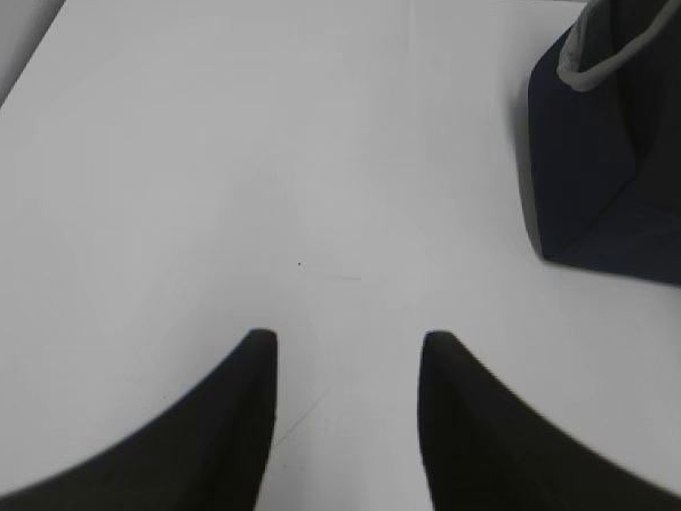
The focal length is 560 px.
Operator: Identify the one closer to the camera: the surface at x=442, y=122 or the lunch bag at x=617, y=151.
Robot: The lunch bag at x=617, y=151.
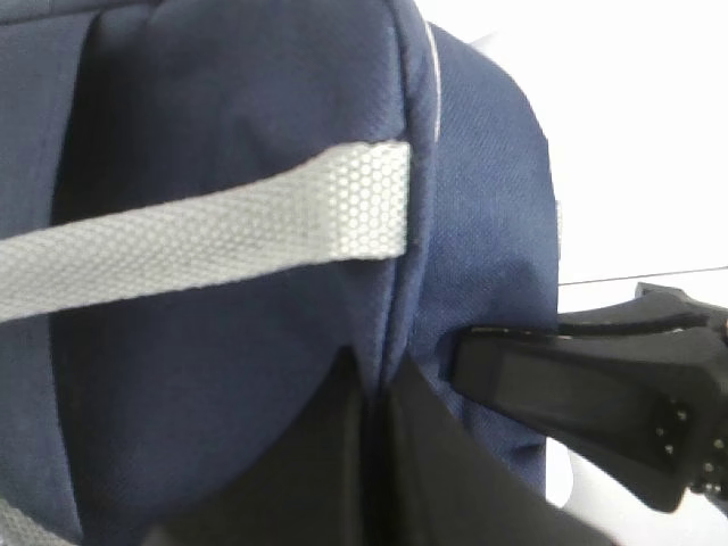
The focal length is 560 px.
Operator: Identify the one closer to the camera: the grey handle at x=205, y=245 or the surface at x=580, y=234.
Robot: The grey handle at x=205, y=245.
